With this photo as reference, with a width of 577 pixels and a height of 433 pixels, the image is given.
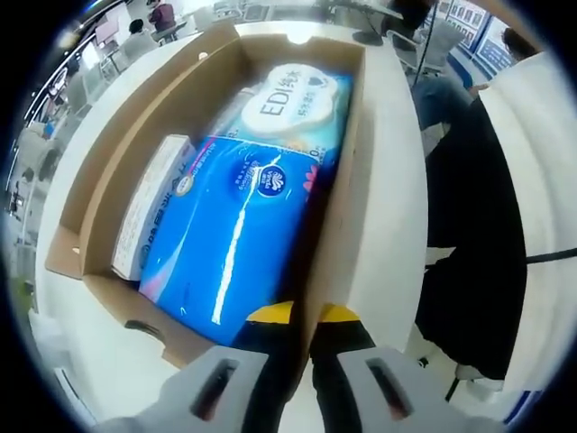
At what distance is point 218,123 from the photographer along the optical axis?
164mm

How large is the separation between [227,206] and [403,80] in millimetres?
391

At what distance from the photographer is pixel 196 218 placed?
105 millimetres

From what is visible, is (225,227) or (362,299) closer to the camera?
(225,227)

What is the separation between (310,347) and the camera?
2.67 inches

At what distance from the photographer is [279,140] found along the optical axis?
13.0 centimetres

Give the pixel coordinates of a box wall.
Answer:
(346,199)

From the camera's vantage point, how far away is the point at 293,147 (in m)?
0.130

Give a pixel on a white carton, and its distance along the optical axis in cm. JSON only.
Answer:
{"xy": [149, 202], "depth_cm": 10.3}

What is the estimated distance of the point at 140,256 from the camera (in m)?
0.098

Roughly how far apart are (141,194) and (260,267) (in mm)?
104

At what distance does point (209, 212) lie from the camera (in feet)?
0.347

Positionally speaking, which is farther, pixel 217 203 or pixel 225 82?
pixel 225 82

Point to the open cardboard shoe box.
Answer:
(90,171)

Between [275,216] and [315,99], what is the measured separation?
0.104 meters

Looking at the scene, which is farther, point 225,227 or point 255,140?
point 255,140

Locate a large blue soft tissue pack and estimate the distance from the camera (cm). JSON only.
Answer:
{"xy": [239, 244], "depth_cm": 10.1}

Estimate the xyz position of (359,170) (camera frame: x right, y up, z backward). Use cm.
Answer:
(6.3, 5.1, -18.7)

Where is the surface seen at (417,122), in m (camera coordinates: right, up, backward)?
(0.179, 0.146, -0.218)

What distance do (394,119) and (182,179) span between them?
262 millimetres

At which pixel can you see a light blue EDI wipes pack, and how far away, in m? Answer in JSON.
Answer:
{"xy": [293, 104], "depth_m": 0.132}

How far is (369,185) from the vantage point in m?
0.182
